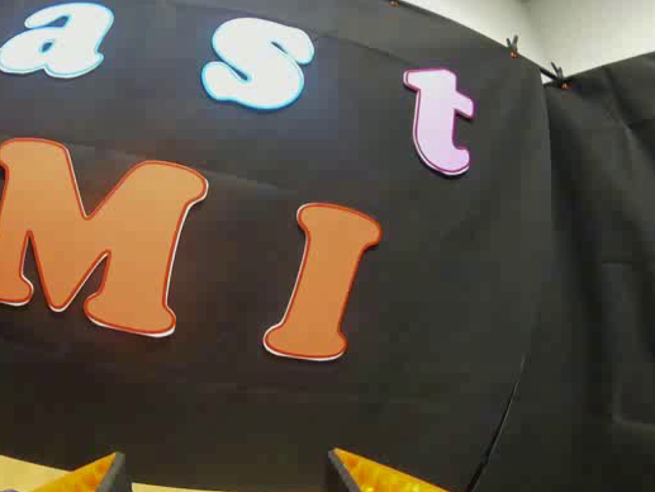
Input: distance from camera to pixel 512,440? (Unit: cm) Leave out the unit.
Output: 78.4
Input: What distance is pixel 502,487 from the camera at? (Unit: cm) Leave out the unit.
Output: 74.5
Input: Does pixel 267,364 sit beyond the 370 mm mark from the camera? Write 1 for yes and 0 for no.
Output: 1
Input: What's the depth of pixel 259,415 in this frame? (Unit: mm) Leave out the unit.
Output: 689
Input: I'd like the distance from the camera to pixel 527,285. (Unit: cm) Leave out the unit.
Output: 87.9
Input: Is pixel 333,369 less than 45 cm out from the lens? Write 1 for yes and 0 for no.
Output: 0
